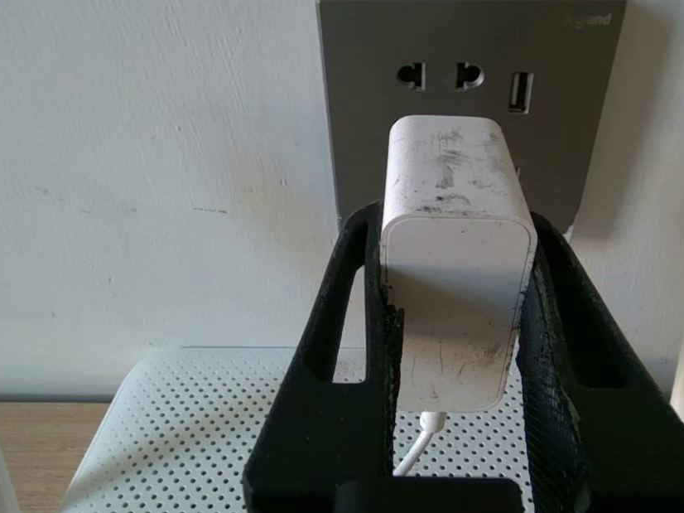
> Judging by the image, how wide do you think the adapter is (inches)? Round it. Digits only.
1
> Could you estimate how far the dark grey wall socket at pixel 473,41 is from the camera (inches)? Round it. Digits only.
7
